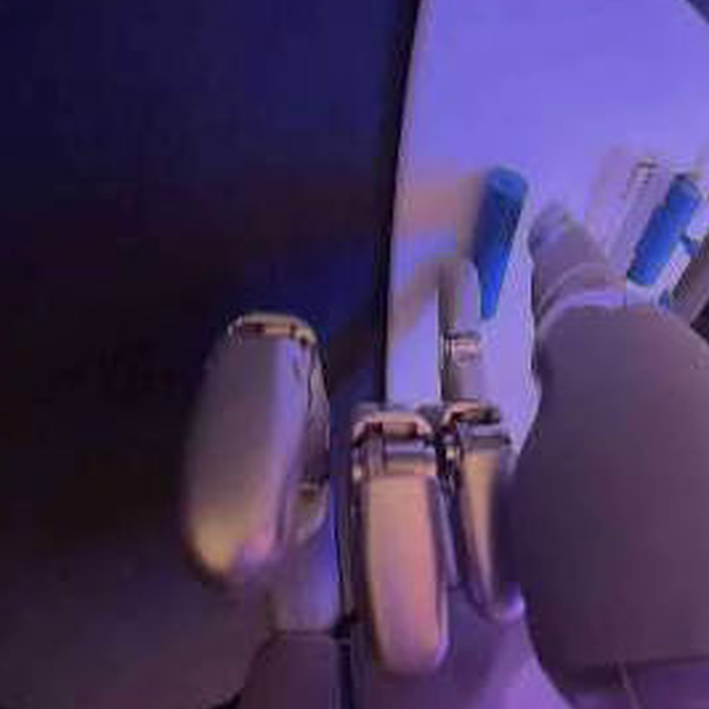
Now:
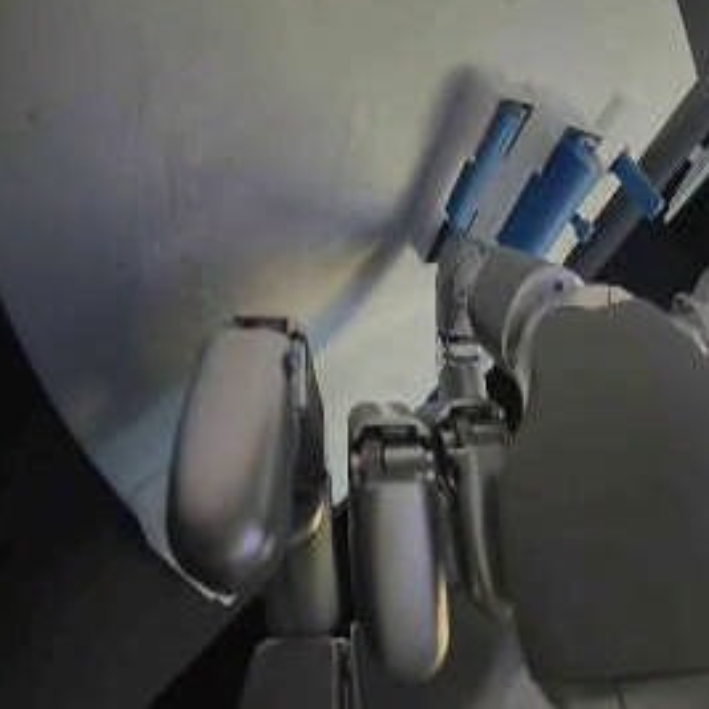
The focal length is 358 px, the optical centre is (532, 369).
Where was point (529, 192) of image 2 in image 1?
[651, 225]
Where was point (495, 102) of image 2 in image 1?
[630, 163]
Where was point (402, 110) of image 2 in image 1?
[579, 172]
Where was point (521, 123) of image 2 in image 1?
[645, 174]
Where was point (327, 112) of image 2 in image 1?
[547, 175]
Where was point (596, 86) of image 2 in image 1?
[690, 138]
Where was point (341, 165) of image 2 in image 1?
[549, 204]
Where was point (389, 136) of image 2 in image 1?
[572, 187]
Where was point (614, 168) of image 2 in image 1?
out of view
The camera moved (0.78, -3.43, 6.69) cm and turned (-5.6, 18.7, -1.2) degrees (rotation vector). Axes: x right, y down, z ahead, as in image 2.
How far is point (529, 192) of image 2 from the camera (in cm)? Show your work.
In image 1: (651, 225)
Lens distortion: too large to triangulate
Estimated depth ≈ 13.3 cm
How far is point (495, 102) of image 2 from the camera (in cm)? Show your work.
In image 1: (630, 163)
Lens distortion: too large to triangulate
Estimated depth ≈ 9.2 cm
